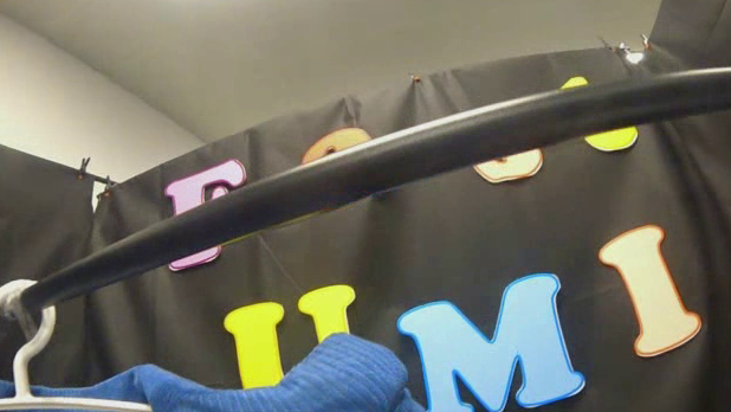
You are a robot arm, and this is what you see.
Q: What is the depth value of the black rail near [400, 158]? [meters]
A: The black rail near [400, 158] sits about 0.110 meters away.
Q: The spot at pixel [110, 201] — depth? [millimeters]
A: Depth: 1115 millimeters.
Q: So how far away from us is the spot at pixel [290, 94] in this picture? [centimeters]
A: I'd estimate 261.5 centimeters.
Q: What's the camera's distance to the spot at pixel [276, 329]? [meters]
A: Approximately 0.785 meters.
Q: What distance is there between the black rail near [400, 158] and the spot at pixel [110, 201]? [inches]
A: Best guess: 53.0 inches.
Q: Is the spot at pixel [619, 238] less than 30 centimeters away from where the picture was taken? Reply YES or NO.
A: NO.
